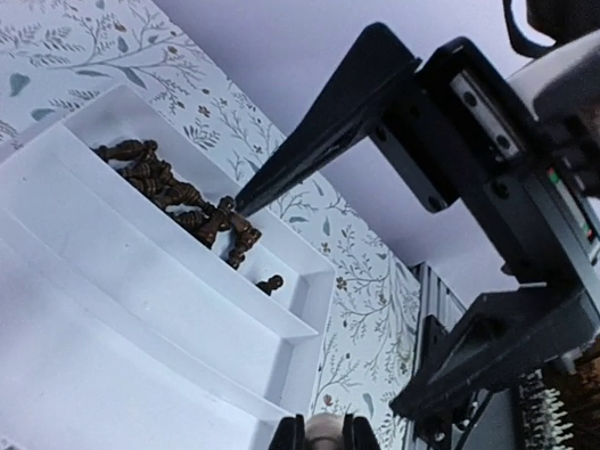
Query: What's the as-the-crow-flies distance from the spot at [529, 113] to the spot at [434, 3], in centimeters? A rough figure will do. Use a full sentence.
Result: The estimated distance from the spot at [434, 3] to the spot at [529, 113] is 40 cm.
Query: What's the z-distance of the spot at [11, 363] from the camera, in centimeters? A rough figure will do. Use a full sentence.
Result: Looking through the camera, the spot at [11, 363] is about 17 cm away.
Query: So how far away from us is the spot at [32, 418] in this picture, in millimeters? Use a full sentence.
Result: The z-distance from the camera to the spot at [32, 418] is 161 mm.
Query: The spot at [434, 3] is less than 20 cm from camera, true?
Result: Nope
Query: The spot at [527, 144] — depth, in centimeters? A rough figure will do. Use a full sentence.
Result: Looking through the camera, the spot at [527, 144] is about 12 cm away.
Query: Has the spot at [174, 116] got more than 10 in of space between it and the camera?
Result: Yep
